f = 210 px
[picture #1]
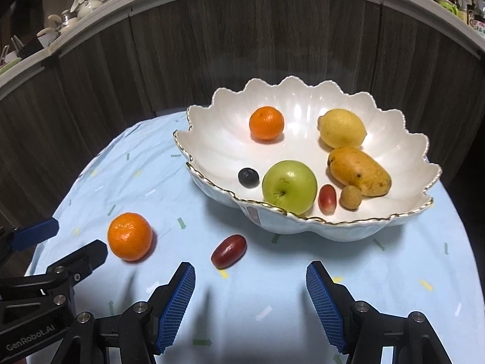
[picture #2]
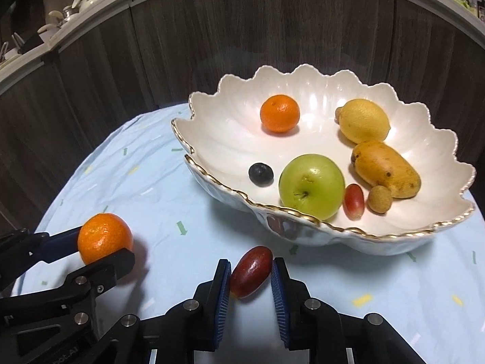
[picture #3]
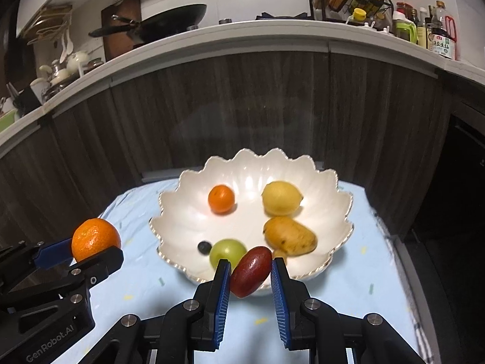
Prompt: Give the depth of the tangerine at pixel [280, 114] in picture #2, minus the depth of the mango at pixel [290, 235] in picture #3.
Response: -54mm

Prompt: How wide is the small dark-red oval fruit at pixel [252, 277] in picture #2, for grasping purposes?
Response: roughly 19mm

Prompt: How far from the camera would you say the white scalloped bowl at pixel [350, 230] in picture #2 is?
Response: roughly 89mm

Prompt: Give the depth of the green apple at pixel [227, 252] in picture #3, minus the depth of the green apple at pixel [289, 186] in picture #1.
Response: 79mm

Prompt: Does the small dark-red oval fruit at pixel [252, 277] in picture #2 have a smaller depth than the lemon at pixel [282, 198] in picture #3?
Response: yep

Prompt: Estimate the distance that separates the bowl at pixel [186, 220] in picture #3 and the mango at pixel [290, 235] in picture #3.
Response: roughly 170mm

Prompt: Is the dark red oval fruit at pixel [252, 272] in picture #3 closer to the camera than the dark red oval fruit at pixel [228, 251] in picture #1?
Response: yep

